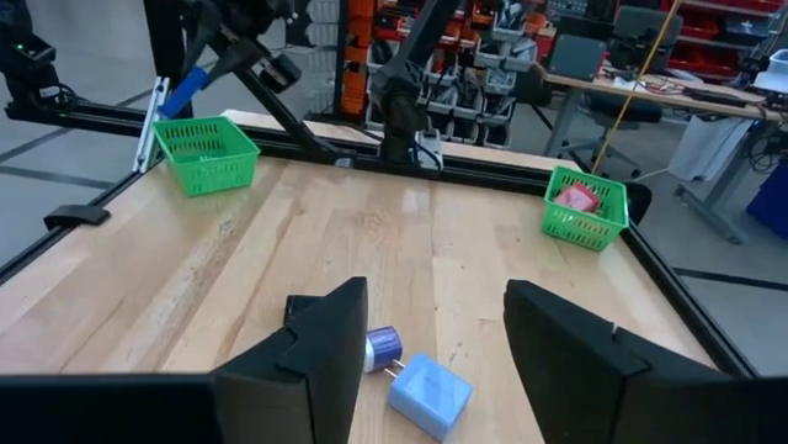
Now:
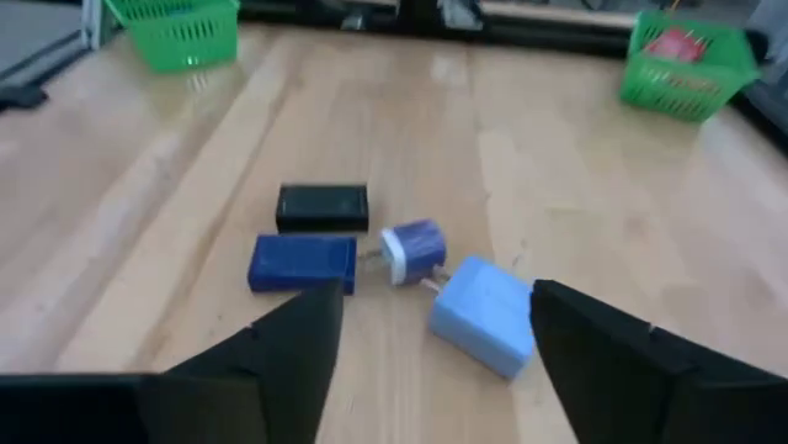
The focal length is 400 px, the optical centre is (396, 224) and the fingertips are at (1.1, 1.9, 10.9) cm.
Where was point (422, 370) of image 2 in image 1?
[382, 434]
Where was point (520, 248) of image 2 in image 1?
[456, 348]
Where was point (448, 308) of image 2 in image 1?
[401, 389]
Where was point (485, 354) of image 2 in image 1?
[425, 423]
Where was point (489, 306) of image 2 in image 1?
[429, 389]
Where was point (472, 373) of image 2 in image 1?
[416, 436]
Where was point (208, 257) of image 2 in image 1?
[233, 348]
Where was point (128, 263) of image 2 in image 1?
[175, 351]
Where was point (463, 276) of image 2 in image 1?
[413, 367]
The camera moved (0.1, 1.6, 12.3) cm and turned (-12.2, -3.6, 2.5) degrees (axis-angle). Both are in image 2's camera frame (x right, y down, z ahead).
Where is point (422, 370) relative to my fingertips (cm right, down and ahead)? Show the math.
In image 1: (382, 434)
Lens distortion: small
Without the rotation = (382, 434) rotated by (12.2, 3.6, -2.5) degrees = (414, 335)
Disparity in y = 335 - 370 = -35 px
Pixels from centre = 335 - 224 = 111 px
Depth = (focal length · move down - pixels from centre · move ahead) / disparity = (400 · 1.6 - 111 · 12.3) / (-35) = (640 - 1365.3) / (-35) = -725.3 / (-35) = 20.7 cm
Right of the camera = (x - centre x) · depth / focal length = (422 - 396) · 20.7 / 400 = 1.3 cm
Down from the camera = (y - centre y) · depth / focal length = (370 - 224) · 20.7 / 400 = 7.6 cm
From the fingertips = (right, down, depth) - fingertips = (1.3, 7.6, 20.7) - (1.1, 1.9, 10.9) = (0.2, 5.7, 9.8) cm
Would closing now pinch that exact spot? no
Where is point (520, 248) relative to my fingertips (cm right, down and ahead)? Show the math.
In image 1: (456, 348)
Lens distortion: small
Without the rotation = (456, 348) rotated by (12.2, 3.6, -2.5) degrees = (482, 257)
Disparity in x = 482 - 520 = -38 px
Pixels from centre = 482 - 396 = 86 px
Depth = (focal length · move right - pixels from centre · move ahead) / disparity = (400 · 0.1 - 86 · 12.3) / (-38) = (40 - 1057.8) / (-38) = -1017.8 / (-38) = 26.8 cm
Right of the camera = (x - centre x) · depth / focal length = (520 - 396) · 26.8 / 400 = 8.3 cm
Down from the camera = (y - centre y) · depth / focal length = (248 - 224) · 26.8 / 400 = 1.6 cm
From the fingertips = (right, down, depth) - fingertips = (8.3, 1.6, 26.8) - (1.1, 1.9, 10.9) = (7.2, -0.3, 15.9) cm
Would closing now pinch that exact spot? no
